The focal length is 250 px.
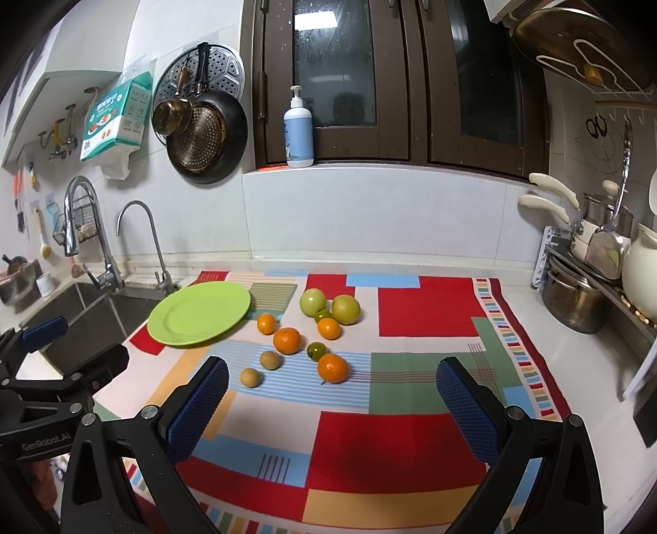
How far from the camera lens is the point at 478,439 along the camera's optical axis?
63 millimetres

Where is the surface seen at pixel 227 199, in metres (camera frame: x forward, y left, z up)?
(0.533, 0.245, 0.193)

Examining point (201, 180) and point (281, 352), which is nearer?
point (281, 352)

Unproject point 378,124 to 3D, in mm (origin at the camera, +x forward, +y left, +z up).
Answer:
(477, -102, 352)

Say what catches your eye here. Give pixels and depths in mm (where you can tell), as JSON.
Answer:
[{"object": "white kettle", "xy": [641, 267]}, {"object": "green plate", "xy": [199, 312], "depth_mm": 450}]

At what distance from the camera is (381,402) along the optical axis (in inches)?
10.98

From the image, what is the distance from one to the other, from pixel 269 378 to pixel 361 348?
0.468ft

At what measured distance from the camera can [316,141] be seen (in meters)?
0.513

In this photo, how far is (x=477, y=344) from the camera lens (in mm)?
356

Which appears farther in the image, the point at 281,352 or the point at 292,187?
the point at 292,187

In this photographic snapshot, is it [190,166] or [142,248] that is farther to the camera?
[142,248]

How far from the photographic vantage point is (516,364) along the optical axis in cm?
30.1

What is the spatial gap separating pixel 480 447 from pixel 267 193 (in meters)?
0.555

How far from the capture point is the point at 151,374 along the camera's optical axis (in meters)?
0.301

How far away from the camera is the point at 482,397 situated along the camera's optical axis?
0.235 feet

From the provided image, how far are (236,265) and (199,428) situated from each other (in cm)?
56.1

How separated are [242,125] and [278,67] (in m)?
0.188

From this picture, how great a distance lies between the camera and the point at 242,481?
18.5cm
